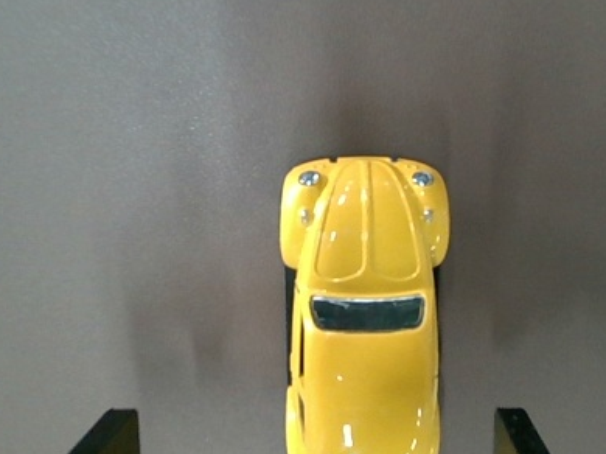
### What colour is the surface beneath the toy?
Grey

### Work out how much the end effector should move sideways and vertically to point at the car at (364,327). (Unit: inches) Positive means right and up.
(+0.5, +1.1)

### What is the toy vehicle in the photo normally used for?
Playing or collecting

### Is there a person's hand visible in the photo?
No, there isn't.

